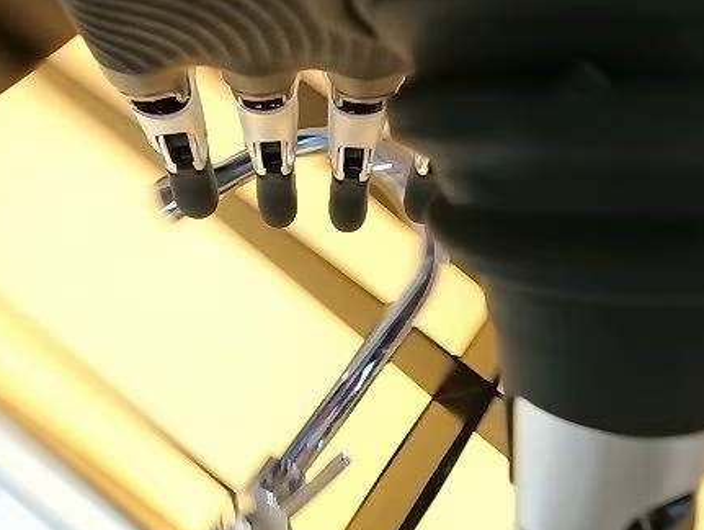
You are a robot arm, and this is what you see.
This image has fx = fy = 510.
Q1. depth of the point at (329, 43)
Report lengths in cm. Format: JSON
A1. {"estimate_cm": 8.8}

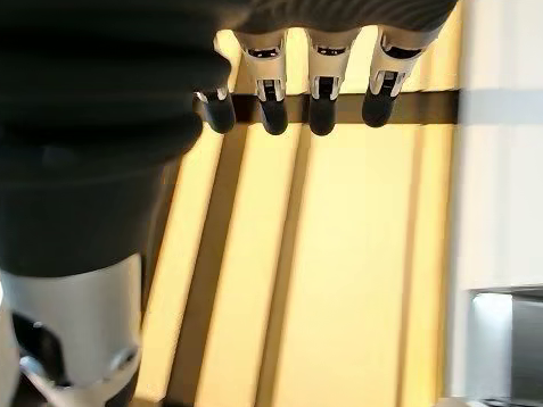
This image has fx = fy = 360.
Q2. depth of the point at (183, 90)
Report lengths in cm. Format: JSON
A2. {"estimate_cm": 6.3}

